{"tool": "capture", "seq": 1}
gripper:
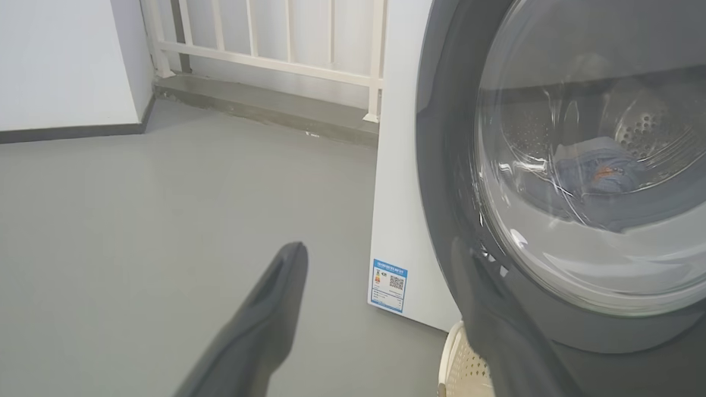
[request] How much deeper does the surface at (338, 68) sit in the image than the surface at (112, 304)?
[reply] around 2.2 feet
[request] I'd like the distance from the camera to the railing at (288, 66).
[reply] around 4.8 feet
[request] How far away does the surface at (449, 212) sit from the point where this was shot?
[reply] around 1.7 feet
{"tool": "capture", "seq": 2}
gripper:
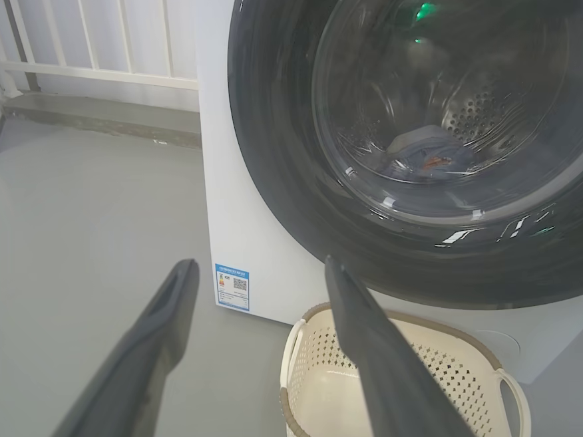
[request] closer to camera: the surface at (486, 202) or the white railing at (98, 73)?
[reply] the surface at (486, 202)
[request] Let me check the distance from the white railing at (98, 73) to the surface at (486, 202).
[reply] around 4.8 feet
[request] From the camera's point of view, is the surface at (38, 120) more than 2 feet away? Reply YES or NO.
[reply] YES
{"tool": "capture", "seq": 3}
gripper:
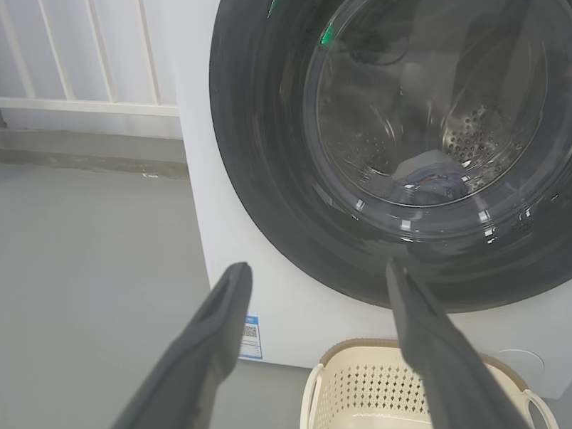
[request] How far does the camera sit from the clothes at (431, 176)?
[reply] around 1.3 feet
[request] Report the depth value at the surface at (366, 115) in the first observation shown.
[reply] around 4.7 feet
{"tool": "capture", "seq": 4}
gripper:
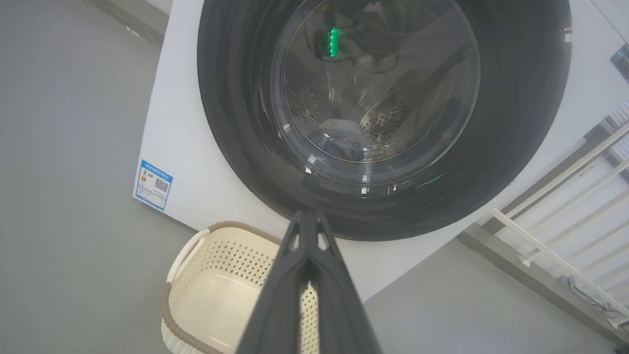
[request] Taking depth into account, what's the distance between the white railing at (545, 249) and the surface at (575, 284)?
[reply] around 1.2 feet
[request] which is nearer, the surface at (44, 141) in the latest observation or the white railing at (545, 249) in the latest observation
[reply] the surface at (44, 141) in the latest observation
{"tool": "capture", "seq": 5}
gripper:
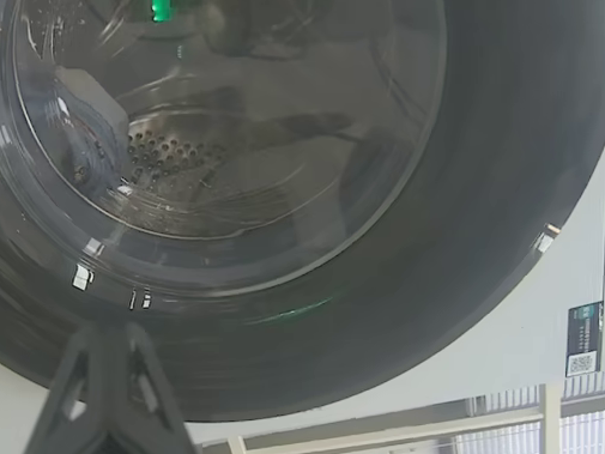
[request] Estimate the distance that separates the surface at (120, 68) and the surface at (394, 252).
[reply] around 0.7 feet
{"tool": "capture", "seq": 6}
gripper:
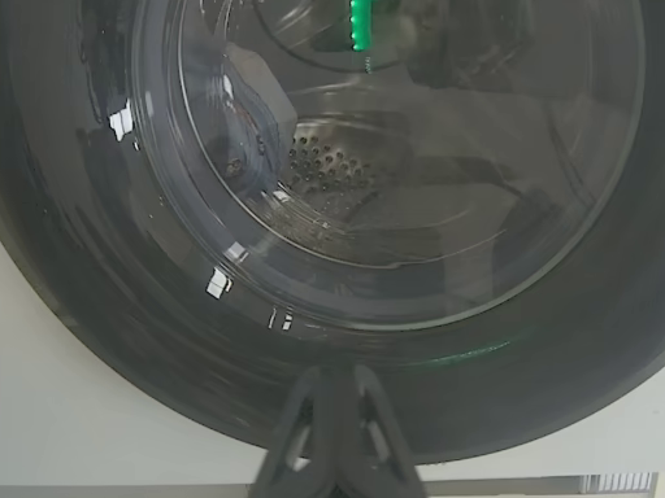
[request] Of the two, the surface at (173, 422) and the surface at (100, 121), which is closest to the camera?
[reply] the surface at (100, 121)
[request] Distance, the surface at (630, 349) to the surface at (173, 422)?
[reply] around 1.1 feet
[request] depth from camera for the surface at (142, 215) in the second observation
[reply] around 3.0 feet
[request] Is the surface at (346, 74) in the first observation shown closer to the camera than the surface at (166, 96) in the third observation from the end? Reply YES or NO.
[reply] NO
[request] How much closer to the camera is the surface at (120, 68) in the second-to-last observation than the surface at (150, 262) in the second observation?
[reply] 1.3 feet
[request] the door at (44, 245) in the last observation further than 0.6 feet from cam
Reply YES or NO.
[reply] YES
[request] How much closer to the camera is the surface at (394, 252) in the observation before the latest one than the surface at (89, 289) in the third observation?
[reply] 1.4 feet
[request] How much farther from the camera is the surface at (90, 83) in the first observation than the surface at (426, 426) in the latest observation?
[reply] 2.9 feet
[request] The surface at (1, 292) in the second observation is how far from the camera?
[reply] around 2.1 feet
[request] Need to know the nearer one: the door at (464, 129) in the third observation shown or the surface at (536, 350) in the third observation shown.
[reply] the door at (464, 129) in the third observation shown
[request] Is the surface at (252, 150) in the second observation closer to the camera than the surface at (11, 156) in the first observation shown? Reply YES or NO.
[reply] YES
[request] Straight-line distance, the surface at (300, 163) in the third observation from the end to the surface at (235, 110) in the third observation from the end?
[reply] around 0.4 feet
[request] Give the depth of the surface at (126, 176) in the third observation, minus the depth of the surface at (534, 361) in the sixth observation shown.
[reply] 3.2 feet
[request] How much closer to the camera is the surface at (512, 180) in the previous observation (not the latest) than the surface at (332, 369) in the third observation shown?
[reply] 0.3 feet
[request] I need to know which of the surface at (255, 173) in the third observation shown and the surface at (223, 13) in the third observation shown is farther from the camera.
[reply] the surface at (255, 173) in the third observation shown
